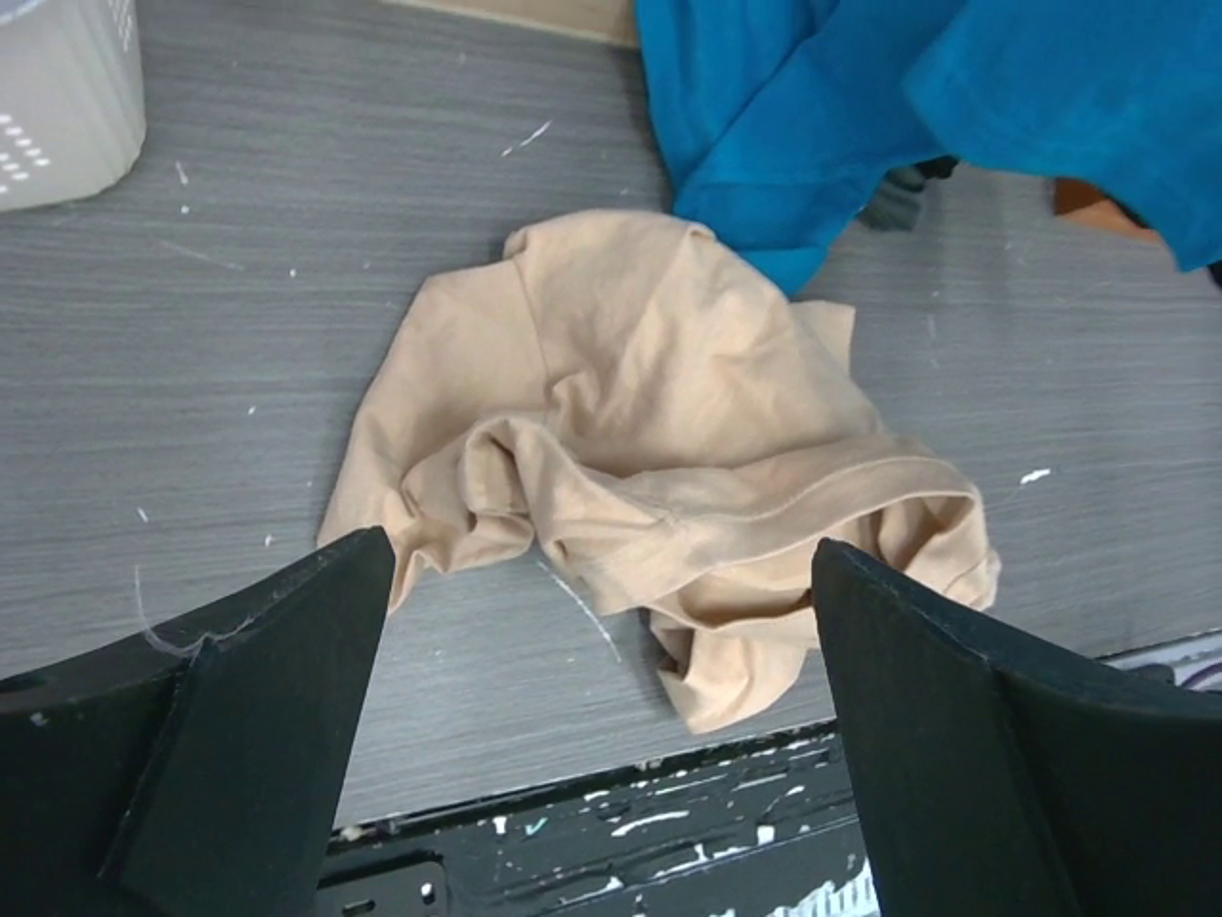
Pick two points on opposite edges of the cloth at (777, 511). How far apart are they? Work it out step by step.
Real size ≈ 33.0 cm
Edges: (390, 349), (990, 600)
Size in pixels = √((990 - 390)² + (600 - 349)²) = 650 px
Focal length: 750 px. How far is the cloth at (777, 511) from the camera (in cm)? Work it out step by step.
Distance from the camera = focal length × real size / size in pixels = 750 × 33.0 / 650 = 38.1 cm
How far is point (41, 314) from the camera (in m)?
0.340
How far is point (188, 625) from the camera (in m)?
0.095
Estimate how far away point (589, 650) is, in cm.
43.7
